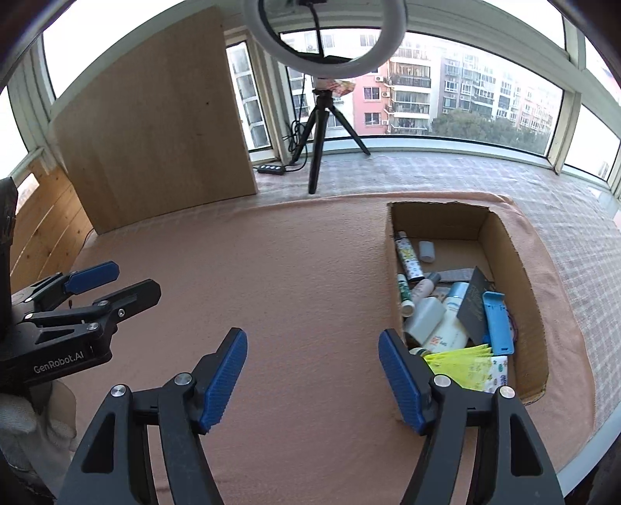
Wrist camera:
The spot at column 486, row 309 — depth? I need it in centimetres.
22.0 centimetres
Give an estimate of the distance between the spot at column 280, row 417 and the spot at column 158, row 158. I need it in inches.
20.0 inches
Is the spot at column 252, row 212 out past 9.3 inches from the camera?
yes
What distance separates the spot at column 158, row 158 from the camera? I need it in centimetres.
38.5 centimetres
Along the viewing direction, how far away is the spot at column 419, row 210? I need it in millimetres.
293 millimetres
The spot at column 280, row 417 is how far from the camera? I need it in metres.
0.217 metres
